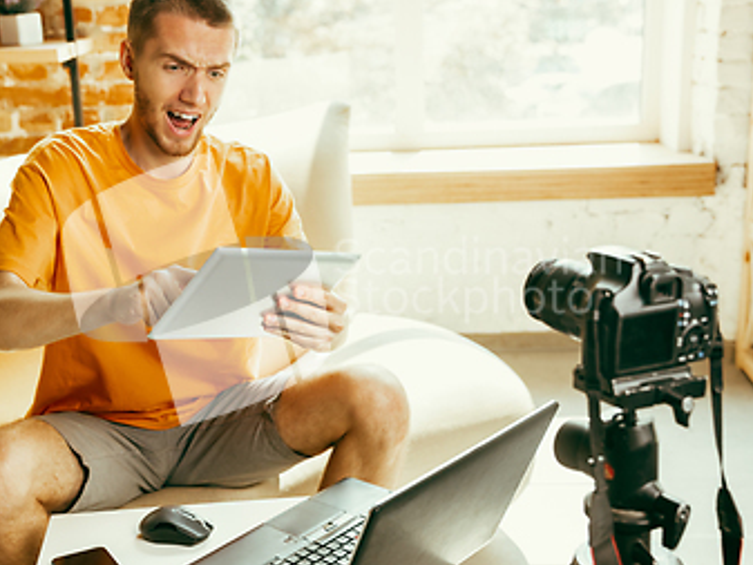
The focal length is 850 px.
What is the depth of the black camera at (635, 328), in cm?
90.5
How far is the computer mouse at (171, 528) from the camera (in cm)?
104.4
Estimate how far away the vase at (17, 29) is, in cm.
244.7
